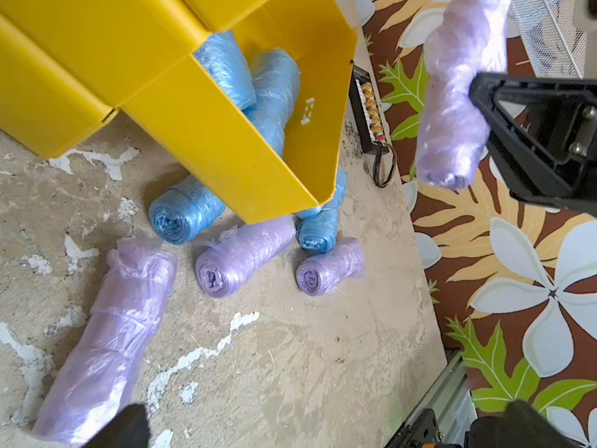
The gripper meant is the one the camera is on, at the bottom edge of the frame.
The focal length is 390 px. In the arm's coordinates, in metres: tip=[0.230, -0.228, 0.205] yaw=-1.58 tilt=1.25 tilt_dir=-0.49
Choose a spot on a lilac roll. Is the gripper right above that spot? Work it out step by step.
Lilac roll: at (95, 382)
Where the gripper would land: (5, 438)
Gap right in the picture ~ 0.021 m
Gap up in the picture ~ 0.023 m
Picture right, in the arm's axes = (cos(yaw), sin(yaw)) = (cos(-1.58), sin(-1.58)) = (-0.009, -1.000)
Picture up, in the arm's axes = (-sin(yaw), cos(yaw)) = (1.000, -0.009)
Move = gap right * picture right + gap up * picture up = 0.021 * (-0.009, -1.000) + 0.023 * (1.000, -0.009) = (0.023, -0.021) m
Goal = tip + move = (0.230, -0.228) + (0.023, -0.021) = (0.253, -0.249) m
Distance to move = sqrt(0.023**2 + (-0.021)**2) = 0.031 m
Lined up (within 0.02 m)? 0.031 >= 0.02, so no
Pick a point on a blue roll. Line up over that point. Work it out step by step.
Blue roll: at (317, 229)
Where the gripper would land: (5, 438)
Gap right in the picture ~ 0.204 m
Gap up in the picture ~ 0.182 m
Picture right, in the arm's axes = (cos(yaw), sin(yaw)) = (cos(-1.58), sin(-1.58)) = (-0.009, -1.000)
Picture up, in the arm's axes = (-sin(yaw), cos(yaw)) = (1.000, -0.009)
Move = gap right * picture right + gap up * picture up = 0.204 * (-0.009, -1.000) + 0.182 * (1.000, -0.009) = (0.180, -0.206) m
Goal = tip + move = (0.230, -0.228) + (0.180, -0.206) = (0.410, -0.434) m
Distance to move = sqrt(0.180**2 + (-0.206)**2) = 0.274 m
Already lined up (within 0.02 m)? 0.274 >= 0.02, so no
